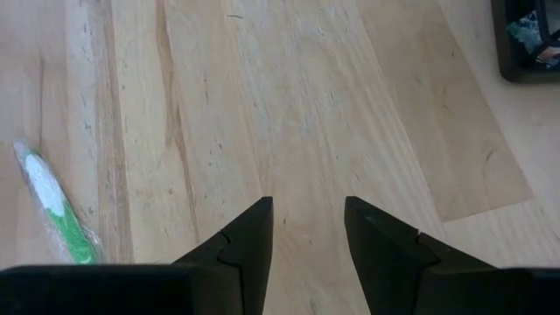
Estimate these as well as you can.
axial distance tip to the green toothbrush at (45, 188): 83 mm
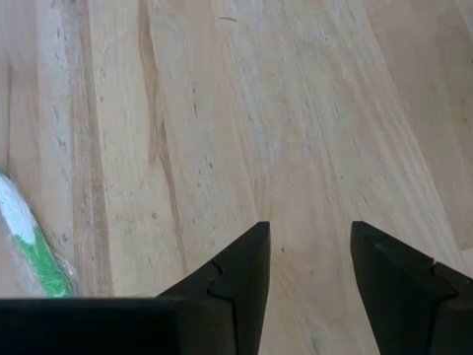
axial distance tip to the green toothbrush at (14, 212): 83 mm
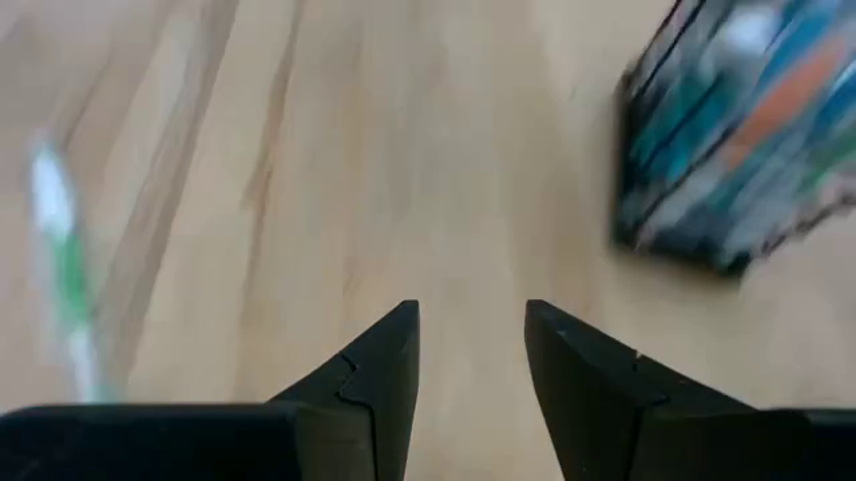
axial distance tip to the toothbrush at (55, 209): 117 mm
